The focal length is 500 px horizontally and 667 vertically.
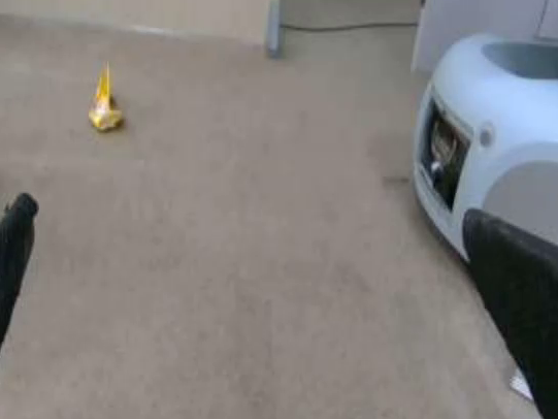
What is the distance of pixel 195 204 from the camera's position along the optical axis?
85.6cm

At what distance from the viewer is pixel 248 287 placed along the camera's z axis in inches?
27.88

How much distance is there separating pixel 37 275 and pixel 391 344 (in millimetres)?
476

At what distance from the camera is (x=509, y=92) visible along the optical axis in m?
0.736

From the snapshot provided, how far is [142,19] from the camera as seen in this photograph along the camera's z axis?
159.6cm

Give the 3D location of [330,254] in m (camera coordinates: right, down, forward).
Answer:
(0.077, 0.053, 0.798)

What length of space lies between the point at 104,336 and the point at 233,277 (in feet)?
0.653

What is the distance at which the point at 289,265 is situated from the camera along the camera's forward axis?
0.763 metres

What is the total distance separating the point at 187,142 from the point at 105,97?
0.212 metres

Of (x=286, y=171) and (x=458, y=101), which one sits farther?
(x=286, y=171)

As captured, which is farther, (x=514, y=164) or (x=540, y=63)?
(x=540, y=63)

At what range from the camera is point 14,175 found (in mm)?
841

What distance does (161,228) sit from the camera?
786 millimetres

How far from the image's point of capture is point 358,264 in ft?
2.586

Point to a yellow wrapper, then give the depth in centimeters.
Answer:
(105, 106), 106.3 centimeters

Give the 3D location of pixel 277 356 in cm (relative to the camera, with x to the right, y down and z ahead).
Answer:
(-0.2, 13.4, 61.4)

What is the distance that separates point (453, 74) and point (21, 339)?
27.36 inches

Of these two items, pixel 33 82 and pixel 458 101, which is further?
pixel 33 82
